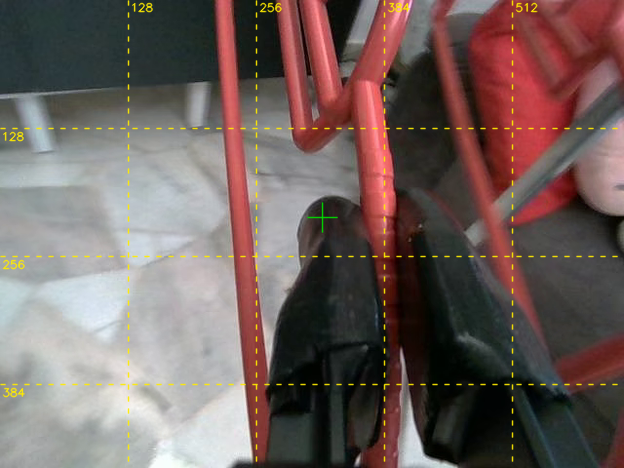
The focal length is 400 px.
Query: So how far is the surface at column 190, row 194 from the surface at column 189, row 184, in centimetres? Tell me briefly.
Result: It comes to 3.5 cm.
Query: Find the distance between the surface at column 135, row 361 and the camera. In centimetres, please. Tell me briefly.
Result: The camera is 70.4 cm from the surface at column 135, row 361.
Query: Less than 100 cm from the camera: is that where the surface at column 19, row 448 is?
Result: yes
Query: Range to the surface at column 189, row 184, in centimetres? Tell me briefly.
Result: About 101.0 cm from the camera.
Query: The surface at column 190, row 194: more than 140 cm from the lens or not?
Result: no
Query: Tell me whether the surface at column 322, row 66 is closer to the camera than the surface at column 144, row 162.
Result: yes
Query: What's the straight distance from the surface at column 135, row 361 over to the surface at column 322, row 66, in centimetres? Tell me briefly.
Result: Looks like 72.8 cm.
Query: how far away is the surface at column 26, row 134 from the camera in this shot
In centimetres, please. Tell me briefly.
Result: Close to 93.1 cm.
